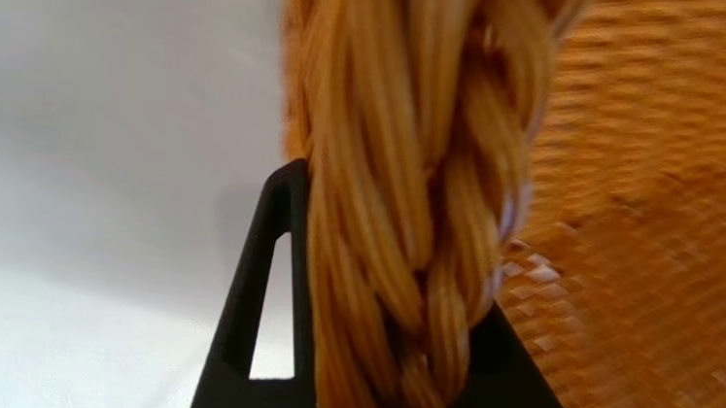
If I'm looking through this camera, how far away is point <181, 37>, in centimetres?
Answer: Roughly 16.2 cm from the viewpoint.
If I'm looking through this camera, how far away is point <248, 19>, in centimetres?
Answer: Roughly 16.7 cm from the viewpoint.
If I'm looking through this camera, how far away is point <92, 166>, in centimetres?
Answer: Roughly 17.6 cm from the viewpoint.
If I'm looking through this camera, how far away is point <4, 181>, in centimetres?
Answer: Roughly 16.8 cm from the viewpoint.
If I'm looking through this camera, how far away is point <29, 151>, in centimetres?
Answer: Roughly 16.5 cm from the viewpoint.
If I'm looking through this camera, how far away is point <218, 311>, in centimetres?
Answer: Roughly 23.6 cm from the viewpoint.
